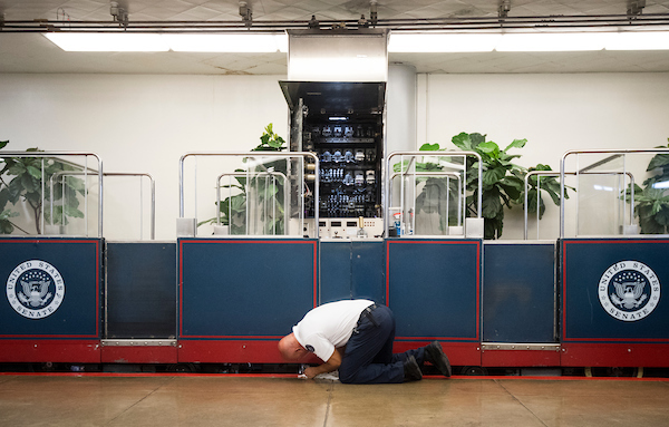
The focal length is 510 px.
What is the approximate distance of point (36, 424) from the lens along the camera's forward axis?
3.41 metres

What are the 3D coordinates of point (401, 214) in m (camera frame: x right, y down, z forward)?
(0.68, 0.01, 5.08)

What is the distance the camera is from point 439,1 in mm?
6945

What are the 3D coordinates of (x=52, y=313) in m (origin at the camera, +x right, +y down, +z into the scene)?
(-2.71, 0.97, 4.87)

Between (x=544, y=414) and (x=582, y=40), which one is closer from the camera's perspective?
(x=544, y=414)

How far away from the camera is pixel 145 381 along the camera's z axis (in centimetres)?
452

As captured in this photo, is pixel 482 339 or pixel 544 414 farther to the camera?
pixel 482 339

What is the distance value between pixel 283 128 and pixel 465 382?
22.5 feet

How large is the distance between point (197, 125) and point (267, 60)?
204 cm

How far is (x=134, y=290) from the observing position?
4969mm

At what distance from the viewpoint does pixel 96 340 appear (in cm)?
486

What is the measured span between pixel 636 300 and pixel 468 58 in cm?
566

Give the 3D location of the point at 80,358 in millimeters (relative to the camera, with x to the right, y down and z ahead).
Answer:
(-2433, 1390, 4848)

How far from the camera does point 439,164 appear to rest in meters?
6.72

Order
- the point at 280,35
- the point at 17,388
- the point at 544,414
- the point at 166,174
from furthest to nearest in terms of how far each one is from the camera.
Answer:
the point at 166,174, the point at 280,35, the point at 17,388, the point at 544,414

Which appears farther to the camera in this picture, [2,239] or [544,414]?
[2,239]

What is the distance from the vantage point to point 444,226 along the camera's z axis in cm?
586

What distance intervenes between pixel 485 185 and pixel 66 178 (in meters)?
6.21

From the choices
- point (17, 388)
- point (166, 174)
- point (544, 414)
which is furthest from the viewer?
point (166, 174)

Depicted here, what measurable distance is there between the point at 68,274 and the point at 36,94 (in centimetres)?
691

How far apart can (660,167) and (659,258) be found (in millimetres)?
1006

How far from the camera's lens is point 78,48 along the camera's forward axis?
8242 mm

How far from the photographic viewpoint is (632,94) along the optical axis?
387 inches
